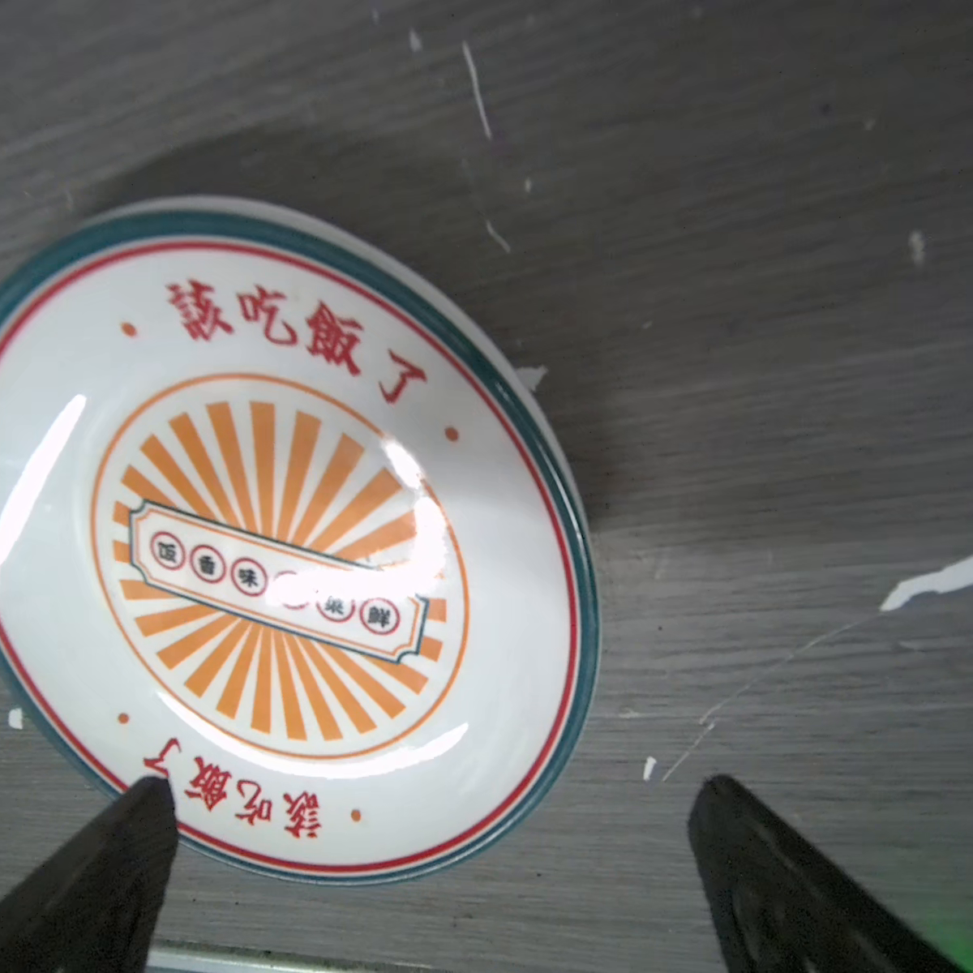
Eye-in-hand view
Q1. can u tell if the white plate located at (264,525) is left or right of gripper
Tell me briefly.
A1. Left, that's it.

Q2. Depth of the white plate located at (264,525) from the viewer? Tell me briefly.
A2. Depth: 14.1 cm.

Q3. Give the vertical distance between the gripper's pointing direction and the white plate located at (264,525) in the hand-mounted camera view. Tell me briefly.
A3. It's 1.8 cm up.

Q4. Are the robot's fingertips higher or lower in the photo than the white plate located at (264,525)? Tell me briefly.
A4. In the photo, the robot's fingertips appear lower than the white plate located at (264,525).

